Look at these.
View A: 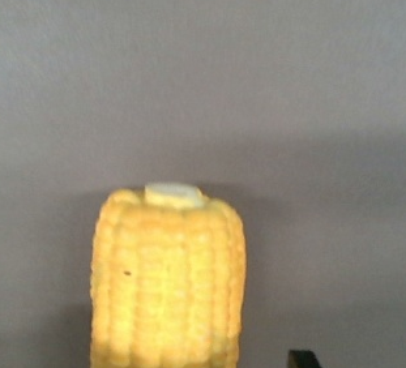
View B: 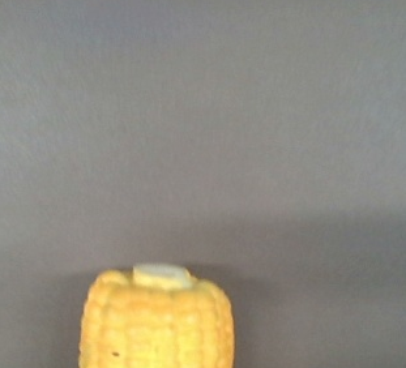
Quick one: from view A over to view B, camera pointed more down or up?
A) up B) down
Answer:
A
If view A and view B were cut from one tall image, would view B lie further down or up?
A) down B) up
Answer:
B
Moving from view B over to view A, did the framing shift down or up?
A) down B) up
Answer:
A
